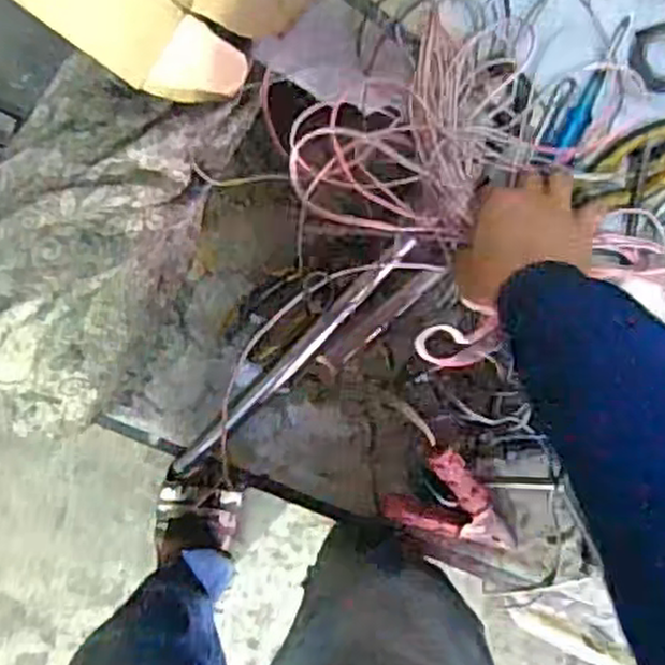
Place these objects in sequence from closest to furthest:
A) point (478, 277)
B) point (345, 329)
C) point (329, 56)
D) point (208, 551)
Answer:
point (478, 277) < point (329, 56) < point (345, 329) < point (208, 551)

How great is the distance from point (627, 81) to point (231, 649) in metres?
0.992

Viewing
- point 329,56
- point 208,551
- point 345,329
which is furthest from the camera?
point 208,551

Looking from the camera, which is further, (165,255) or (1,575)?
(1,575)

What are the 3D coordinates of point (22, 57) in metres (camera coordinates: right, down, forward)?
(-0.262, -0.232, 0.695)

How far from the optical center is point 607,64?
0.695 metres

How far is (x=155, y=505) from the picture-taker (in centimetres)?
128.3

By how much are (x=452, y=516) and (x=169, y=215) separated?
341 mm

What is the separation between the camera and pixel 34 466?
1.277 m

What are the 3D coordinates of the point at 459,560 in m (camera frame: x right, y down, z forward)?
(0.110, 0.195, 0.737)

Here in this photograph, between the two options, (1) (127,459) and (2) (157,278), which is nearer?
(2) (157,278)

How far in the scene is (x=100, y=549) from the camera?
129.3 centimetres

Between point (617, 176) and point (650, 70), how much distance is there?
0.097 metres

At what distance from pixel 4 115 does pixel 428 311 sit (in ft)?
1.332

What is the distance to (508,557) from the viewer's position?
74.5cm

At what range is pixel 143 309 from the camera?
65.5 cm

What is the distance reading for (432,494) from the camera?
69.8cm

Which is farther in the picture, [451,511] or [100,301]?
[451,511]

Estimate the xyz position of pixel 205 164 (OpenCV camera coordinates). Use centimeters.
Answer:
(-10.1, -13.4, 66.0)

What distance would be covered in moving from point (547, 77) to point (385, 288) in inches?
8.84

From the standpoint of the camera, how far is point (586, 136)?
0.692m

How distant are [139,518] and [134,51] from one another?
0.852 metres

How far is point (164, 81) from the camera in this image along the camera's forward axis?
0.613 meters
